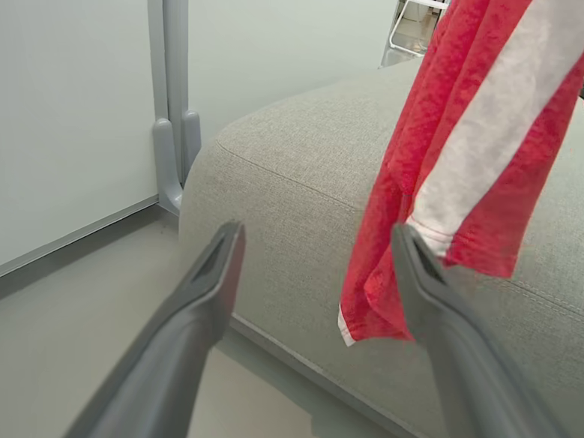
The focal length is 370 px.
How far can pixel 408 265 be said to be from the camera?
0.295 feet

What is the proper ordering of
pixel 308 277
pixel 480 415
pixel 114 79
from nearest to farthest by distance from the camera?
pixel 480 415, pixel 308 277, pixel 114 79

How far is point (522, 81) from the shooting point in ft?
0.579

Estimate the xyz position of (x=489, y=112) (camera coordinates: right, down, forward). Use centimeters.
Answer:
(10.6, -5.7, 18.8)

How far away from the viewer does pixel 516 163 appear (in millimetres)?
190

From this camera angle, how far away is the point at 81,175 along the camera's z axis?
0.599m

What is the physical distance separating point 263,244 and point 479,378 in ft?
1.151

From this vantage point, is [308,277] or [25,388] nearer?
[308,277]

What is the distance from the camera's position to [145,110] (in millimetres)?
647

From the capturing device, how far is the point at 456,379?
0.066 metres

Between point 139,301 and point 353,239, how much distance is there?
44.1cm

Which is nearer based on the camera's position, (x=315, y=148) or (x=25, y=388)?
(x=315, y=148)

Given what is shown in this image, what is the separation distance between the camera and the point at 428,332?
0.261 feet

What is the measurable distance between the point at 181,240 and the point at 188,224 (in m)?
0.037

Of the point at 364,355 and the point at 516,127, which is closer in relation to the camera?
the point at 516,127

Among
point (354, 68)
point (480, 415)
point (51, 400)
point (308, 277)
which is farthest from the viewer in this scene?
point (354, 68)

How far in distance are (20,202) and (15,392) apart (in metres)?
0.263

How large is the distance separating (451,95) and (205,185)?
1.015 feet

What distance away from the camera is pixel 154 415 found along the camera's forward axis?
2.31 inches

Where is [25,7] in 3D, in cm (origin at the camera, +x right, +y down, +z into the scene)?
(-32.5, -25.8, 43.7)

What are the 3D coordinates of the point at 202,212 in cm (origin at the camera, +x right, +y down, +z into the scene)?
(-11.0, -0.8, 45.1)

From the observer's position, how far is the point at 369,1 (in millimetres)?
1132

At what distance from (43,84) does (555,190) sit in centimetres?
65.6
